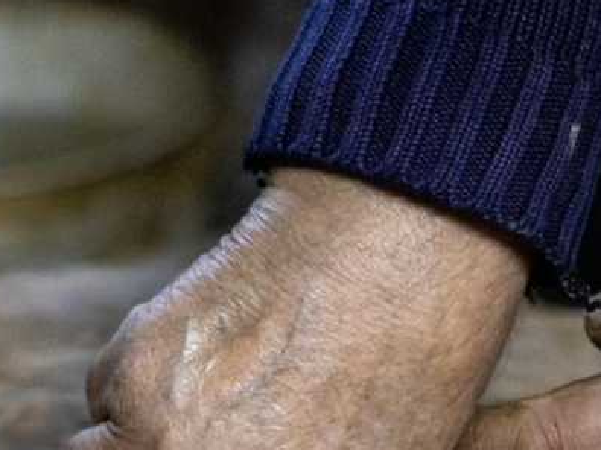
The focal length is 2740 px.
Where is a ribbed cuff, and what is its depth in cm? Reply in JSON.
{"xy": [442, 116], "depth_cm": 72.7}
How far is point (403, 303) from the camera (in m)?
0.722
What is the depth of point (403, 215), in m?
0.730
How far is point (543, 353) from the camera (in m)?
0.943
